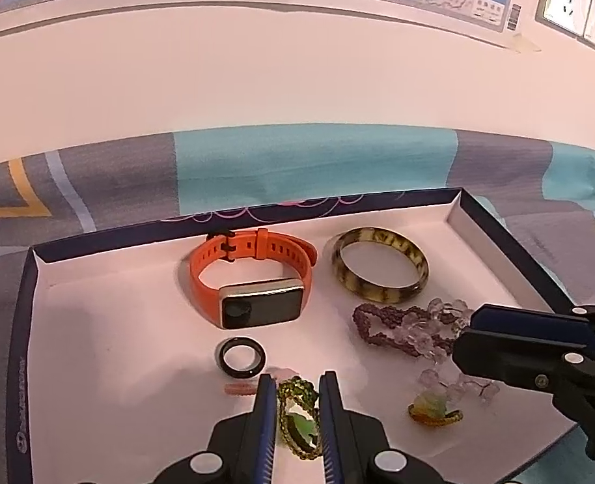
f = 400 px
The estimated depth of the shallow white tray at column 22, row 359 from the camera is 143 millimeters.
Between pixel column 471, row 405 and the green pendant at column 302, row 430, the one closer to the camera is the green pendant at column 302, row 430.
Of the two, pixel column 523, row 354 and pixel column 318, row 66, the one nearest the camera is pixel column 523, row 354.
